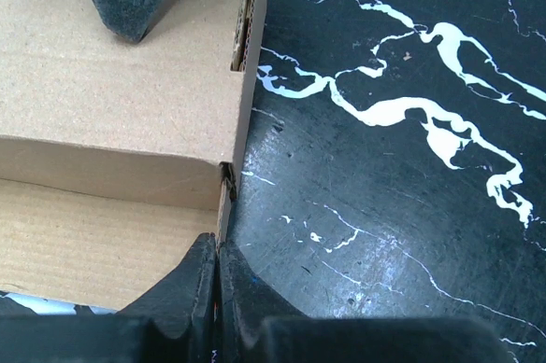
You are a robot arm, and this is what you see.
### Please report the left/right offset of the box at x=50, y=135 from the gripper. Use centimeters. Answer in a sentence.
I need to move sideways to line up with the box, and the move is 5.0 centimetres to the left.

### What depth would a depth sensor at the camera report for the box? Use centimeters. Tell me briefly.
The box is at a depth of 12.3 centimetres.

